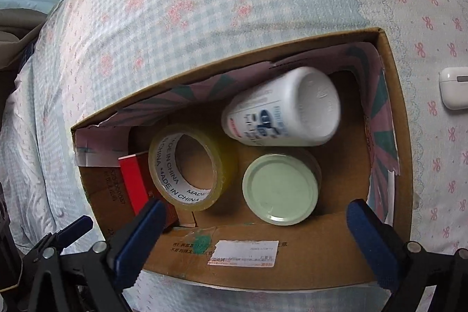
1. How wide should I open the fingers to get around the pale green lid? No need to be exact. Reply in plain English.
Something like 7 centimetres.
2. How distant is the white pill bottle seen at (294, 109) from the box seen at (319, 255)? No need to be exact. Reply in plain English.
Best guess: 12 centimetres.
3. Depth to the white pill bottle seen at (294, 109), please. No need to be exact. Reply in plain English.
12 centimetres.
